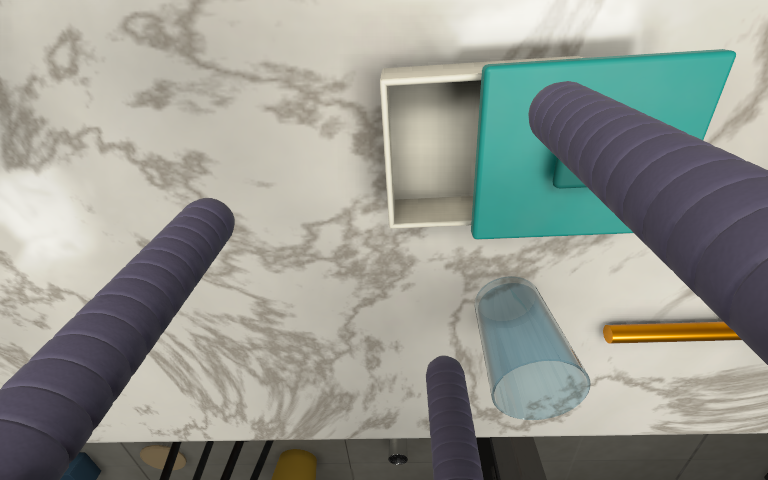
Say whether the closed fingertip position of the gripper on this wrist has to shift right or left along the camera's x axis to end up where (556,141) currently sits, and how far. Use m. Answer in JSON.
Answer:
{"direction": "right", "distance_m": 0.035}

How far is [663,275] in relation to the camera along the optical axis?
34.2 cm

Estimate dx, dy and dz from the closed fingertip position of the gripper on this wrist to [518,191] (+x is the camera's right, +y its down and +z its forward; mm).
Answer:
(79, -32, 99)

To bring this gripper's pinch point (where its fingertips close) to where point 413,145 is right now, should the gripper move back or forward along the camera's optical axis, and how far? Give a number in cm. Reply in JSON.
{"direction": "forward", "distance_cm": 13.8}

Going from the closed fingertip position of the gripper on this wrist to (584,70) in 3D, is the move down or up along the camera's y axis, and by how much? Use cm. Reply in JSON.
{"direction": "up", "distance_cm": 9.2}

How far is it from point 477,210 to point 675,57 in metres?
0.129

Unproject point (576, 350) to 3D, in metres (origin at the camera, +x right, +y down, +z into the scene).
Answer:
(0.201, 0.115, 0.396)

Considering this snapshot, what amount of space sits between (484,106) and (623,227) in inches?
5.05

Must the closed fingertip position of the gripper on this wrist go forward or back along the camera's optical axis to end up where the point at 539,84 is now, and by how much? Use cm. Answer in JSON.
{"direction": "forward", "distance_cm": 6.5}

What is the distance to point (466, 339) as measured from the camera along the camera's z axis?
1.282 ft

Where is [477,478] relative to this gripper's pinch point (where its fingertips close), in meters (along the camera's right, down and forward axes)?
(0.025, 0.077, -0.016)

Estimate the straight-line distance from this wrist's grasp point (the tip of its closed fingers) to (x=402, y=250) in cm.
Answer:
19.4

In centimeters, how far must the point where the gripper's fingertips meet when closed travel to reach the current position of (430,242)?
19.1

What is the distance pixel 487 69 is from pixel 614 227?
5.39 inches

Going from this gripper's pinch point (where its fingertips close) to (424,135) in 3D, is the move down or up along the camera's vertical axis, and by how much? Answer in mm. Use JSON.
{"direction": "up", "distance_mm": 77}

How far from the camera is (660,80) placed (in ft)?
0.668

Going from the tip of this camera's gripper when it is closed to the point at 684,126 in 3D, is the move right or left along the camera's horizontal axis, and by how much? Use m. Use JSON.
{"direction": "right", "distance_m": 0.165}

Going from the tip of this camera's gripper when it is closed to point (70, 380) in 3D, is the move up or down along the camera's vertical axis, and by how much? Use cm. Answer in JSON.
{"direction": "down", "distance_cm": 2.3}

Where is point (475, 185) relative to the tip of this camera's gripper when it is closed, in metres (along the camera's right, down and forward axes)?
(0.053, -0.036, 0.102)

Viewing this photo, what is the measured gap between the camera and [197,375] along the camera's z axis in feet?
1.414
